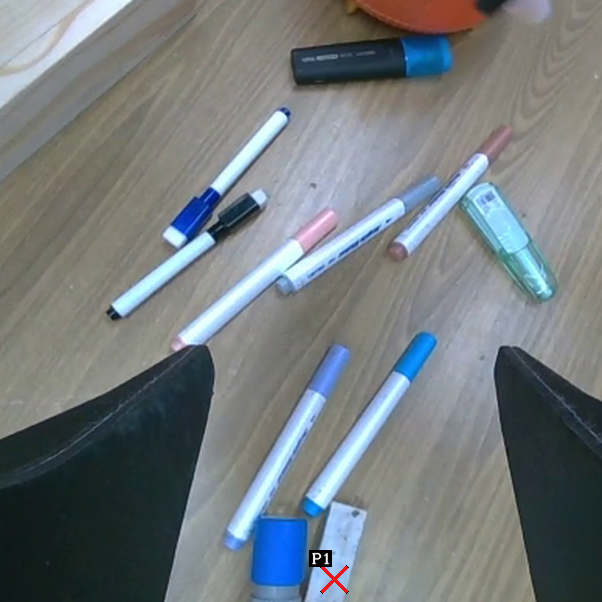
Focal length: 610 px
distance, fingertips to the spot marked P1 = 221 mm
